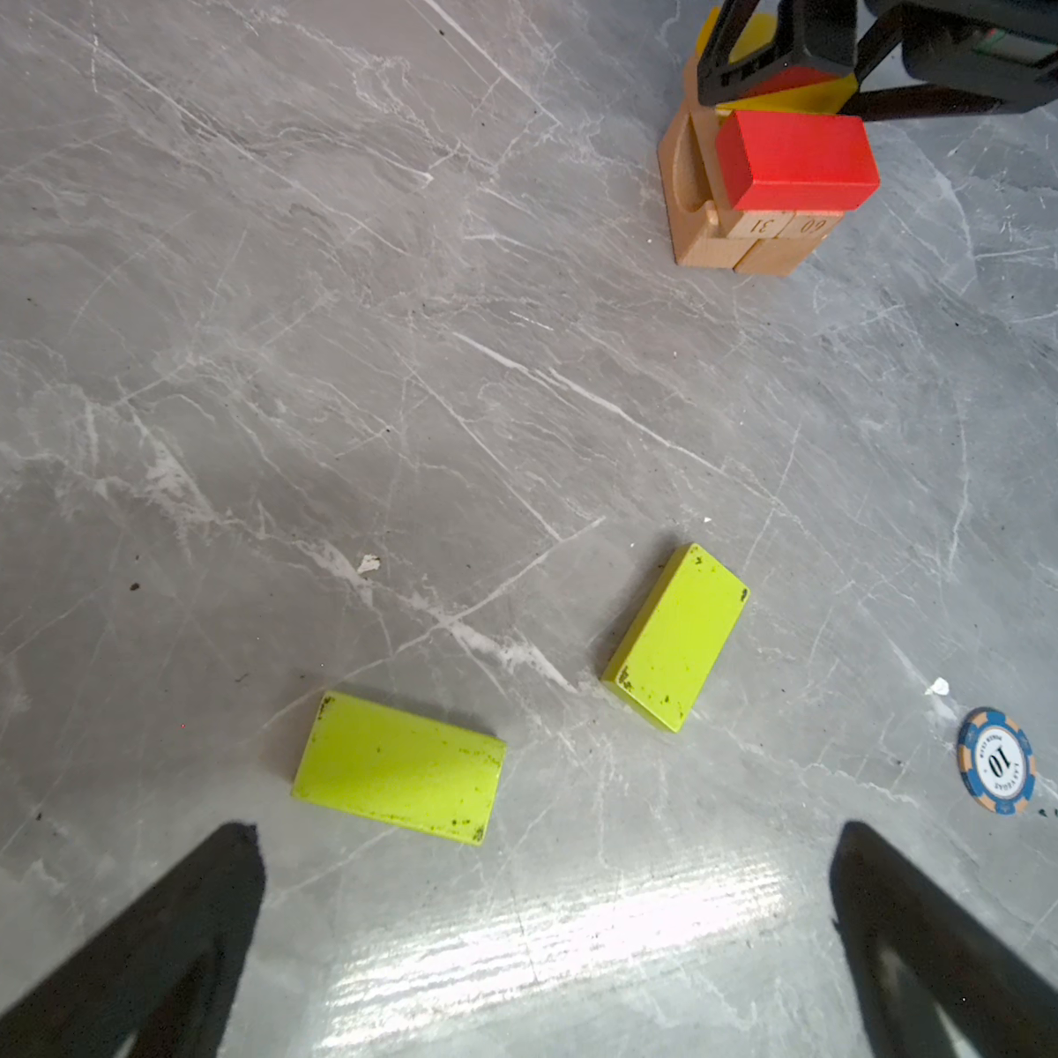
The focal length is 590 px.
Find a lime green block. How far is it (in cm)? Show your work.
Location: (388, 765)
Endpoints: (309, 743), (495, 796)
Size in the image = sqrt((495 - 309)**2 + (796 - 743)**2) = 193 px
Physical size ~ 5.9 cm
Depth = focal length * physical size / size in the image = 590 * 5.9 / 193 = 18.0 cm
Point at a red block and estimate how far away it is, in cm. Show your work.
Location: (793, 160)
Endpoints: (719, 160), (874, 162)
Size in the image = sqrt((874 - 719)**2 + (162 - 160)**2) = 155 px
Physical size ~ 6.3 cm
Depth = focal length * physical size / size in the image = 590 * 6.3 / 155 = 24.0 cm
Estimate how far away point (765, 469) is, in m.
0.263
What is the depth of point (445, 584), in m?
0.215
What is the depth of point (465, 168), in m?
0.254
